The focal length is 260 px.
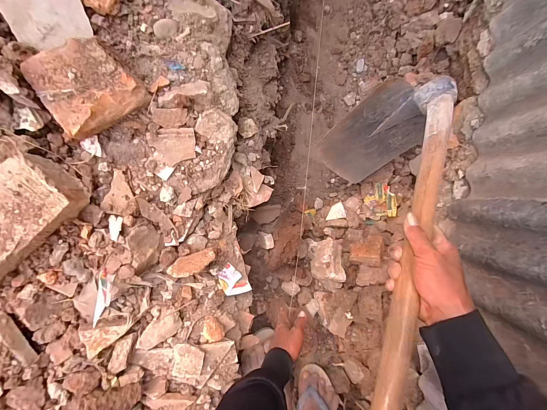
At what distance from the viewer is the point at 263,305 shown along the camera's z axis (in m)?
0.711

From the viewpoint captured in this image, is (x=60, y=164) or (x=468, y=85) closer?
(x=60, y=164)

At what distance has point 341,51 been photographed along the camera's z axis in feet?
2.510

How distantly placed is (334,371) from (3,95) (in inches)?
36.82

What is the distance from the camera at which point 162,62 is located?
0.400m

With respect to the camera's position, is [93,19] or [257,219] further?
[257,219]

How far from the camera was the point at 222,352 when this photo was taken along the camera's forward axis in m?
0.508

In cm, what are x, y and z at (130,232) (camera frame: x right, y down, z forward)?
(-23.0, 4.4, 41.7)

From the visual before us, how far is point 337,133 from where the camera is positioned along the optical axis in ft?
1.879

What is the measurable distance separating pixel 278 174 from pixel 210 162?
32.7 cm

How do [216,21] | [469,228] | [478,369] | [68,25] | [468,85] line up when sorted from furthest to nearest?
[468,85] → [469,228] → [216,21] → [68,25] → [478,369]

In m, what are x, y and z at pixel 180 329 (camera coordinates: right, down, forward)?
(-0.175, 0.234, 0.486)

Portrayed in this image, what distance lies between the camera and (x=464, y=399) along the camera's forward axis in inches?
10.50

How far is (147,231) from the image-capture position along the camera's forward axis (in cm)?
43.9

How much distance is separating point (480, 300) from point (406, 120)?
1.206 ft

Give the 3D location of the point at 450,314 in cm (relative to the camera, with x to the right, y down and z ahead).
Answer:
(19.9, 12.4, 29.2)

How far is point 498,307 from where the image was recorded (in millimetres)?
416

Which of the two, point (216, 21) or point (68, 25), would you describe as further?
point (216, 21)

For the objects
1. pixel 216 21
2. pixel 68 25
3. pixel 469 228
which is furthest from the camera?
pixel 469 228

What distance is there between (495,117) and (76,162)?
2.520 feet

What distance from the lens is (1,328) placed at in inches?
14.90

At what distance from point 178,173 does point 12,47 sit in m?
0.256

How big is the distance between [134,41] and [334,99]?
1.814 feet
